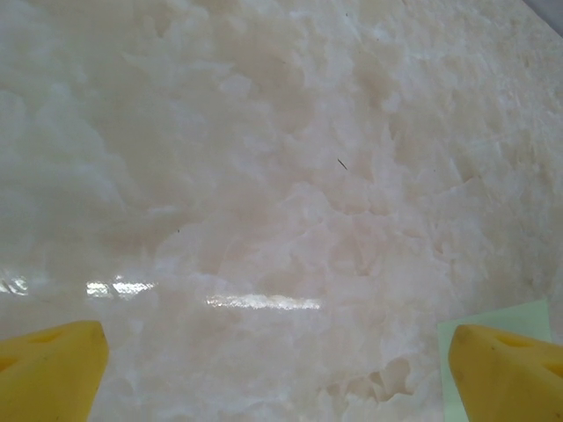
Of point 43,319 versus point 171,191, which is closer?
point 43,319

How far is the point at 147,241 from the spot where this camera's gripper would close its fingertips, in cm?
9.8

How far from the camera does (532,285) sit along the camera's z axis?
354 mm

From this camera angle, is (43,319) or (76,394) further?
(43,319)

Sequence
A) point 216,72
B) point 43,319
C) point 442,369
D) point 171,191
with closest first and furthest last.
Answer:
point 43,319 < point 171,191 < point 216,72 < point 442,369

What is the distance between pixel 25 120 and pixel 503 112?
1.373 feet

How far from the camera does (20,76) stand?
0.147m

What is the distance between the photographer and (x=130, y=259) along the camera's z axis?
16.1 centimetres

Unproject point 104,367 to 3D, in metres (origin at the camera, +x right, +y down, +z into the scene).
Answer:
(-0.047, 0.042, 0.095)

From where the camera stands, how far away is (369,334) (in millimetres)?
232

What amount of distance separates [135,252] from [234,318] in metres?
0.062

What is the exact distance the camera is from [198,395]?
17.0 centimetres

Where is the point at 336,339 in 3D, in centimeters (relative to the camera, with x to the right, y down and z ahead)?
(3.8, 7.9, 21.7)

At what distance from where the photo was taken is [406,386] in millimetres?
245

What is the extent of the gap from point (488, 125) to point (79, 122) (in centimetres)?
36.1

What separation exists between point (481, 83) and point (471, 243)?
16.9 centimetres

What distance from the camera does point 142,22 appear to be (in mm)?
177

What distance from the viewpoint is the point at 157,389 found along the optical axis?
161 mm

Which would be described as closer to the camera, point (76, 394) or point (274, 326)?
point (76, 394)

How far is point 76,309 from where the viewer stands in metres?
0.148

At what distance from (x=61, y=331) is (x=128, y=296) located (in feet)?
0.258

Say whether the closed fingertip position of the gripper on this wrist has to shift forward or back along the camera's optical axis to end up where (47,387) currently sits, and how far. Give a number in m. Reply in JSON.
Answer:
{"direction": "back", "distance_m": 0.022}

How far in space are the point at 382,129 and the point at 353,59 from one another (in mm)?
56

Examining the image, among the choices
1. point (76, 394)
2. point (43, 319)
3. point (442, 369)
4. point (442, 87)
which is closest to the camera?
point (76, 394)

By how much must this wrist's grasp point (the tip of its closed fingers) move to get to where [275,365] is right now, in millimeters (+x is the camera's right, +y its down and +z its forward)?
(-1, 51, 100)

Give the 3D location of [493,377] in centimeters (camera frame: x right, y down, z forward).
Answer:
(4.9, 3.7, 7.7)

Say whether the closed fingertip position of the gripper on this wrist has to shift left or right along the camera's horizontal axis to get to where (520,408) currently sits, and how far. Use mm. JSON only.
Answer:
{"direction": "right", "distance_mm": 48}
